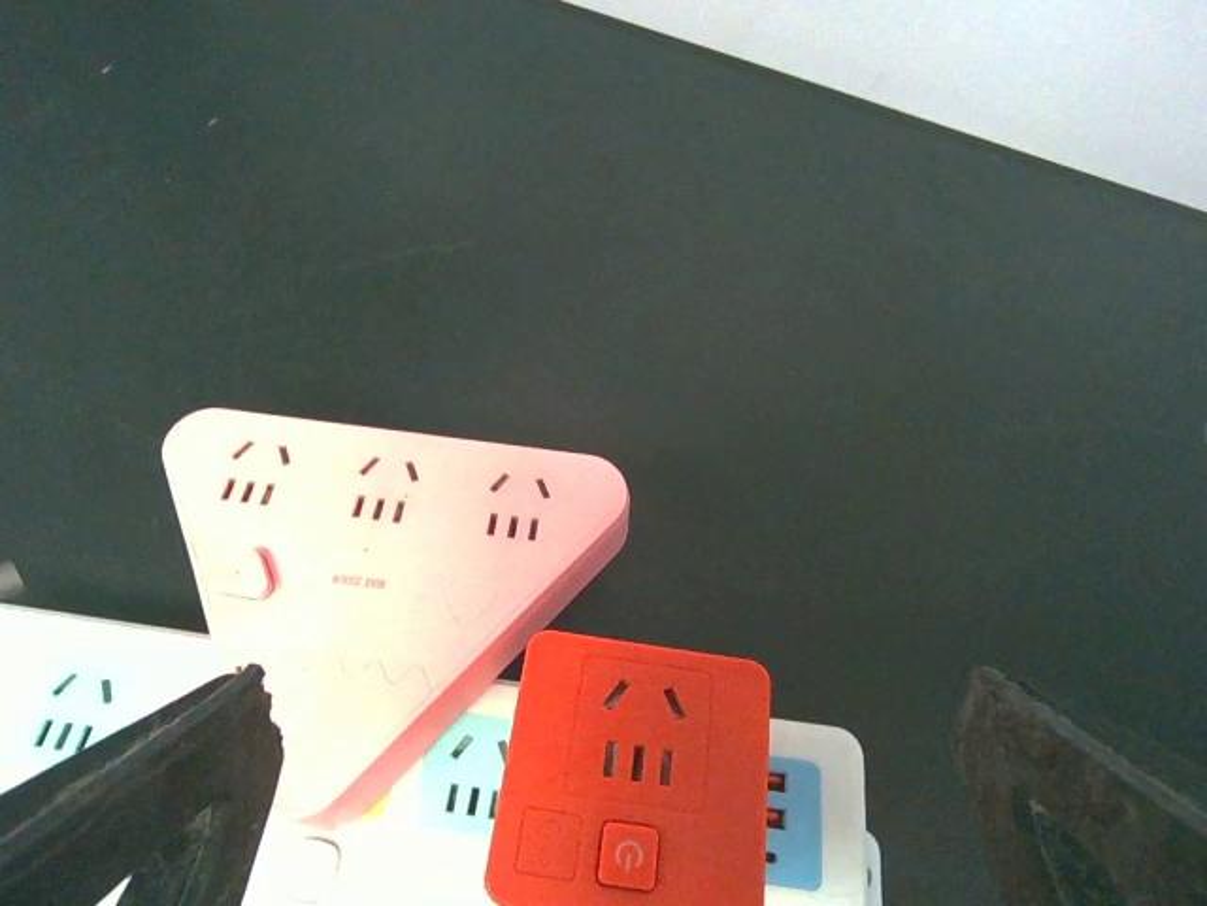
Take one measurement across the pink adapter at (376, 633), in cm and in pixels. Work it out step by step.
True size ~ 10.9 cm
Endpoints: (353, 816), (402, 432)
Size in the image = sqrt((402 - 353)**2 + (816 - 432)**2) = 387 px
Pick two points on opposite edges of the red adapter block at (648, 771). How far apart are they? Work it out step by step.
True size ~ 5.6 cm
Endpoints: (507, 767), (766, 776)
Size in the image = sqrt((766 - 507)**2 + (776 - 767)**2) = 259 px
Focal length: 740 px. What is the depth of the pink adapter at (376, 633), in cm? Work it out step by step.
Depth = focal length * true size / size in the image = 740 * 10.9 / 387 = 20.8 cm
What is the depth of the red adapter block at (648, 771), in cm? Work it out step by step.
Depth = focal length * true size / size in the image = 740 * 5.6 / 259 = 16.0 cm
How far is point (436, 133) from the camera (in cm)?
39.9
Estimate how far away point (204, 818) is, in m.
0.081
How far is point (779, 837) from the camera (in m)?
0.204
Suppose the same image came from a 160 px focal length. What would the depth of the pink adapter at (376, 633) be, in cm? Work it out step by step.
Depth = focal length * true size / size in the image = 160 * 10.9 / 387 = 4.5 cm
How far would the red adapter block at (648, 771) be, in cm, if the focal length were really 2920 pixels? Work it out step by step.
Depth = focal length * true size / size in the image = 2920 * 5.6 / 259 = 63.1 cm
